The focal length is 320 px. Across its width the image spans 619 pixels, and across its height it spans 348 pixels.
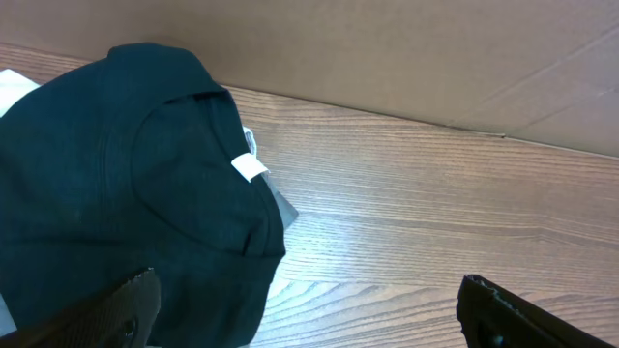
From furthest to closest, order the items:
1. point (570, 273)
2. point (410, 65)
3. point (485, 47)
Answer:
point (570, 273) > point (410, 65) > point (485, 47)

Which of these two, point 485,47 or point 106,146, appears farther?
point 485,47

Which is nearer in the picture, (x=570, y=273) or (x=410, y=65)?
(x=410, y=65)

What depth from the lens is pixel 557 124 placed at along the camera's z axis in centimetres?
51.4

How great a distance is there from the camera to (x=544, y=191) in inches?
21.48

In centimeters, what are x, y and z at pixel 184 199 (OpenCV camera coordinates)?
(-10.5, 2.1, 26.2)

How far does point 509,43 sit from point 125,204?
1.347 feet

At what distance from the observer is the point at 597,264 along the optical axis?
21.01 inches

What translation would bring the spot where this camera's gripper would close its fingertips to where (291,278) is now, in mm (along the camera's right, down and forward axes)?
(-23, 97, 301)

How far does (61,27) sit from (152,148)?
0.738 ft

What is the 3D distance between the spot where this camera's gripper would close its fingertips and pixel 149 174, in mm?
209

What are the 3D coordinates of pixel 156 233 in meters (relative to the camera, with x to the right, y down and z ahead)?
(-0.126, 0.048, 0.256)

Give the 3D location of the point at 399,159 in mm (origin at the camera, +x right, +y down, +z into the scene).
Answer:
(138, -23, 485)

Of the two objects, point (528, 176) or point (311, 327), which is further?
point (528, 176)

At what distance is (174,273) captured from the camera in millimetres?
260

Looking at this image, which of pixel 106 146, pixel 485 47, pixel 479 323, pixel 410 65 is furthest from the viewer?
pixel 410 65

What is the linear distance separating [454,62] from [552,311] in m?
0.420

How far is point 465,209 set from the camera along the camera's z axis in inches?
19.41

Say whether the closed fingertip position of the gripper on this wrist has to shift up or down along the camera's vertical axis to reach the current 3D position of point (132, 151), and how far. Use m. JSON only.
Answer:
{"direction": "up", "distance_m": 0.053}

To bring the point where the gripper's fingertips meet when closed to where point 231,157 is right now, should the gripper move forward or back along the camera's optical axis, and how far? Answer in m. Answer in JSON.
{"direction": "forward", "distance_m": 0.192}

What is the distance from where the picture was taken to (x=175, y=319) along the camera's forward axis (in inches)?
10.15

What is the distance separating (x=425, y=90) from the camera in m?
0.434

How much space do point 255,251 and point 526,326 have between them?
0.787 ft

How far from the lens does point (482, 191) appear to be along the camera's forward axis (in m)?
0.510

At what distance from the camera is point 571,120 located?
19.61 inches

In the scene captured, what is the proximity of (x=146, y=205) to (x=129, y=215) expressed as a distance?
0.050 feet

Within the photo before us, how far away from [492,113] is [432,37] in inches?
8.74
